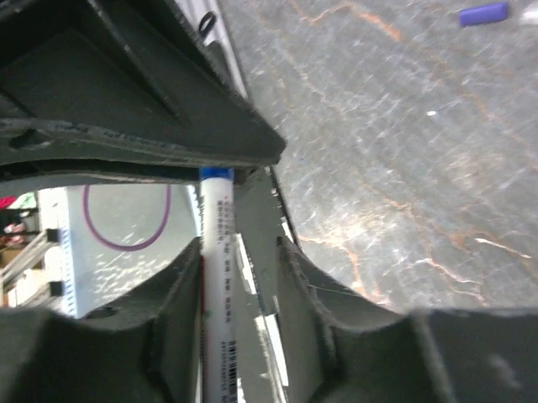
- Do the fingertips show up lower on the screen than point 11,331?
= no
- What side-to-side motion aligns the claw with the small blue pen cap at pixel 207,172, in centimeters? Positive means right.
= -1.2
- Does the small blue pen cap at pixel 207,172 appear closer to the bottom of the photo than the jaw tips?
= no
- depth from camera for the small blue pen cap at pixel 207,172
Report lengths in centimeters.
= 12.4
